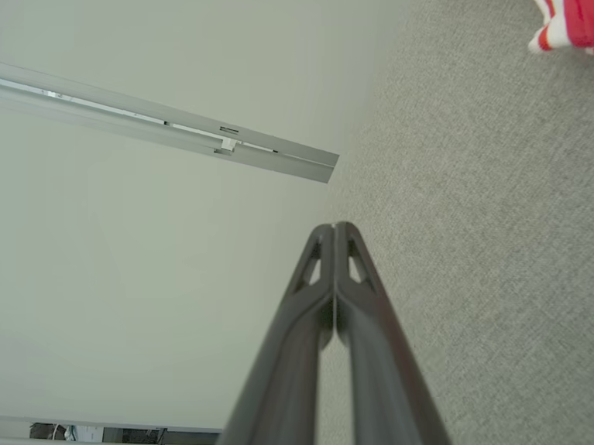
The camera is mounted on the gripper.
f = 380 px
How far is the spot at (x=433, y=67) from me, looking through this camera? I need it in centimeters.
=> Depth: 25.4 cm.
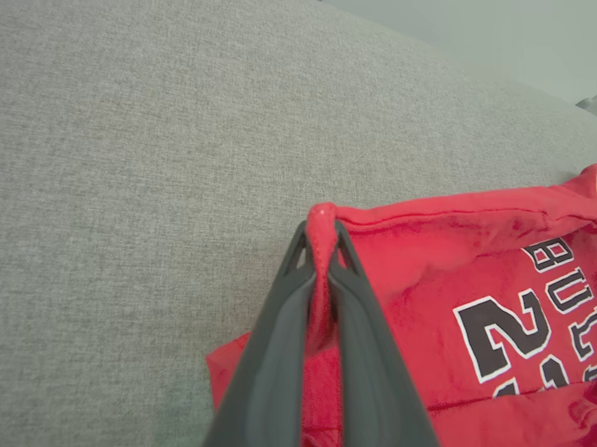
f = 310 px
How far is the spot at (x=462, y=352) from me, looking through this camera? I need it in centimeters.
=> Depth: 17.3 cm.
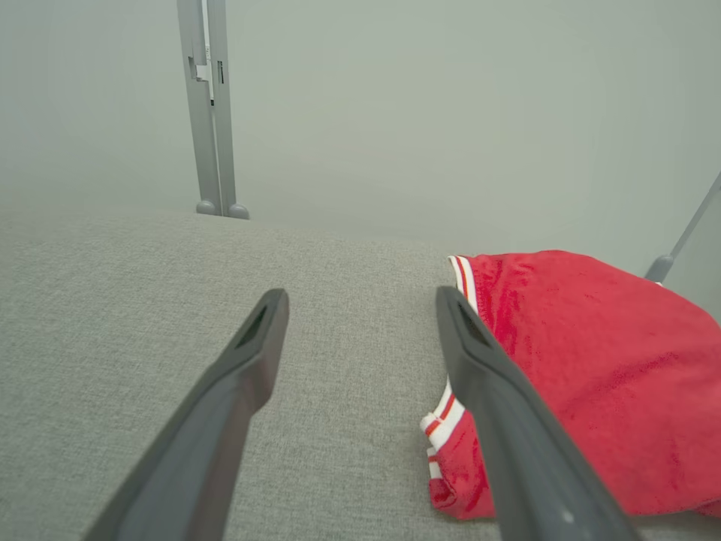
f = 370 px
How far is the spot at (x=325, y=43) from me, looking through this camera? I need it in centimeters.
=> Depth: 61.1 cm.
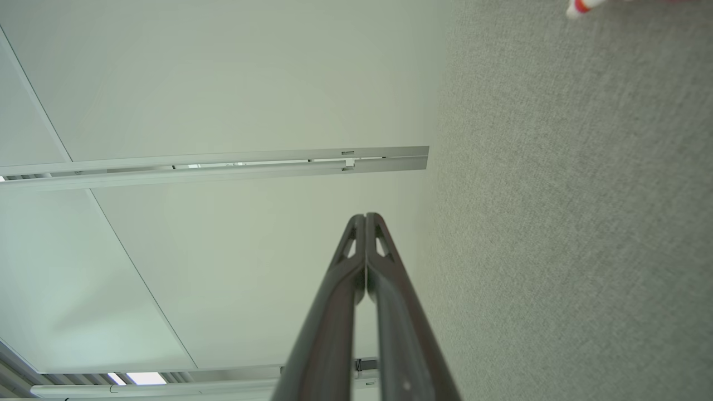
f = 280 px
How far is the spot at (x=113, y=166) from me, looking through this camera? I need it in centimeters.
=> Depth: 75.0 cm.
